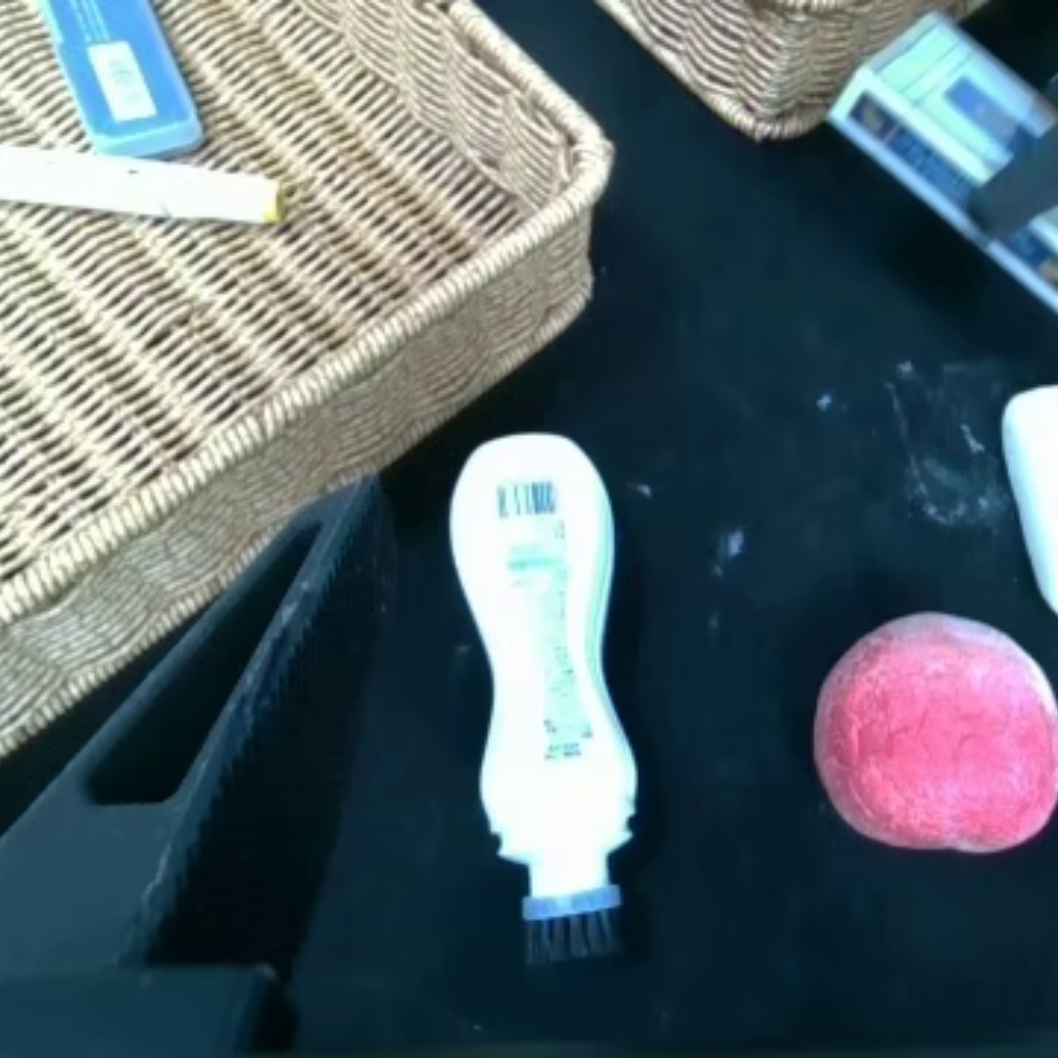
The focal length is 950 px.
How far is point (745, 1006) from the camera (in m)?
0.270
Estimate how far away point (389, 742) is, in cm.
28.4
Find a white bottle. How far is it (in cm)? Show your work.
Location: (530, 515)
Edges: (523, 435), (572, 956)
Apparent size = √((572 − 523)² + (956 − 435)²) = 523 px
Physical size ≈ 14.6 cm
Distance = focal length × physical size / apparent size = 950 × 14.6 / 523 = 26.5 cm
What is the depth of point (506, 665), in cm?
26.5
